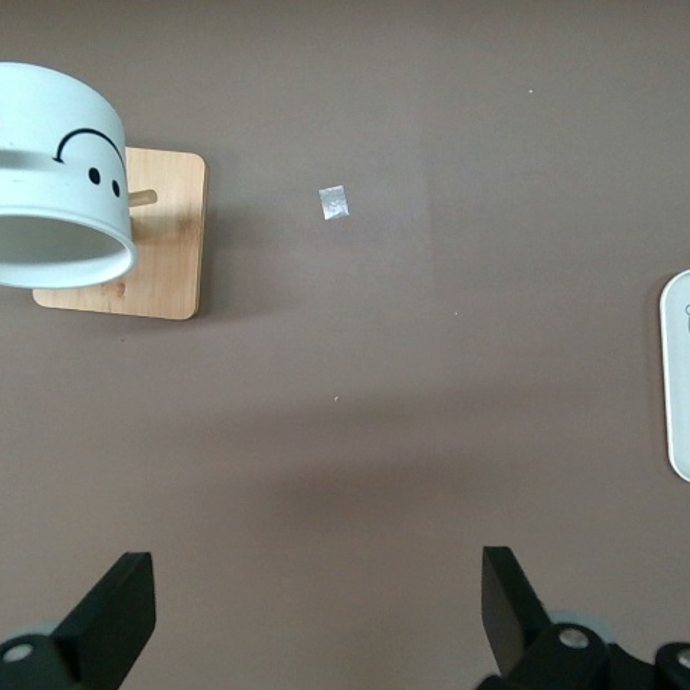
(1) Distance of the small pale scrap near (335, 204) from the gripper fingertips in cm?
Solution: Approx. 43.0 centimeters.
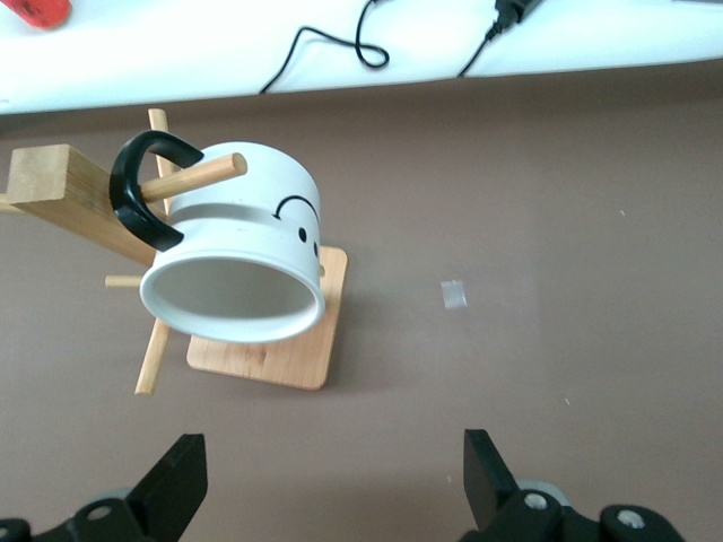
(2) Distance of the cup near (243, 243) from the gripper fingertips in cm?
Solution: Approx. 10.0 centimeters.
